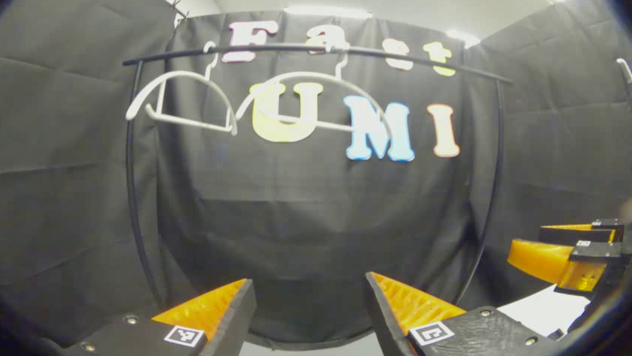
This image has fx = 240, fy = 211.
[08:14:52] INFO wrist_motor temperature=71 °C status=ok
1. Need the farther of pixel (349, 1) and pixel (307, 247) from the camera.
pixel (349, 1)
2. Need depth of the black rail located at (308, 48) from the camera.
41.0 centimetres
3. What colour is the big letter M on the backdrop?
The letter M is light blue with a pale edge.
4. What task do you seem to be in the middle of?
It looks like a task of handling clothes hangers on a rack.
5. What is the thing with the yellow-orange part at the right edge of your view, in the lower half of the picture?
It looks like part of another gripper, with a yellow-orange finger like the ones at the bottom of the view.
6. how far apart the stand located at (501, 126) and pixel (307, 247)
79.6 centimetres
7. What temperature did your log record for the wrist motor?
The log recorded a wrist motor temperature of 71 °C.
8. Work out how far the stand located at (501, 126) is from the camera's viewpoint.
44.0 centimetres
